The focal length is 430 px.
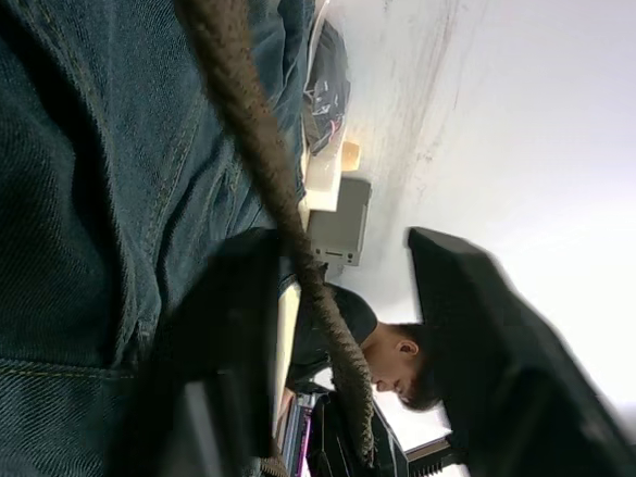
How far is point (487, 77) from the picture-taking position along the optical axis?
0.764m

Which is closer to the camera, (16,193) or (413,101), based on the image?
(16,193)

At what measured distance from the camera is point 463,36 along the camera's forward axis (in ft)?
2.317

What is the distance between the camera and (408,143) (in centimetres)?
88.0

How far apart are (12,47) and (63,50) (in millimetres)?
15

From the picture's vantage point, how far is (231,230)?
10.86 inches

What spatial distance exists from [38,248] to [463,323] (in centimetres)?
10.6

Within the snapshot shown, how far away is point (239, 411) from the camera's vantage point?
0.205 ft

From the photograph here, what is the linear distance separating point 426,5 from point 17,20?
0.690m

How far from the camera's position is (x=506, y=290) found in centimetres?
6.9

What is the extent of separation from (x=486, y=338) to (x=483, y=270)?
13 mm

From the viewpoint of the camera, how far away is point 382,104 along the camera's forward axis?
2.646 feet

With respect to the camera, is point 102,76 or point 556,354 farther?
point 102,76

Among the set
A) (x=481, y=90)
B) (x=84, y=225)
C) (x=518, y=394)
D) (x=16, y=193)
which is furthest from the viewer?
(x=481, y=90)

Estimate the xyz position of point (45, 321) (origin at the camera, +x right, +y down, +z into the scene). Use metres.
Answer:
(-0.078, 0.024, 0.120)

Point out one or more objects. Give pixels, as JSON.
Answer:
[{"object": "belt", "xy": [274, 186]}]

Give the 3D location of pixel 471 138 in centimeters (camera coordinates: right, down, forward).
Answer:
(31.0, -20.2, 86.6)

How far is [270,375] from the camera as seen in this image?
73 millimetres
